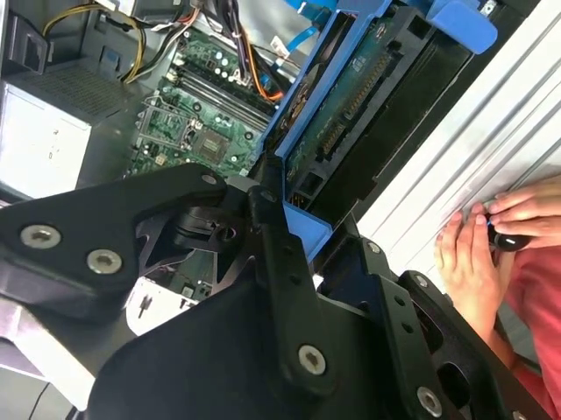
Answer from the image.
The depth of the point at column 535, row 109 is 17 inches.
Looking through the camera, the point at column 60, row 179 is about 14 inches away.
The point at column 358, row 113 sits 5 inches from the camera.
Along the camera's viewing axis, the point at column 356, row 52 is 5 inches out.
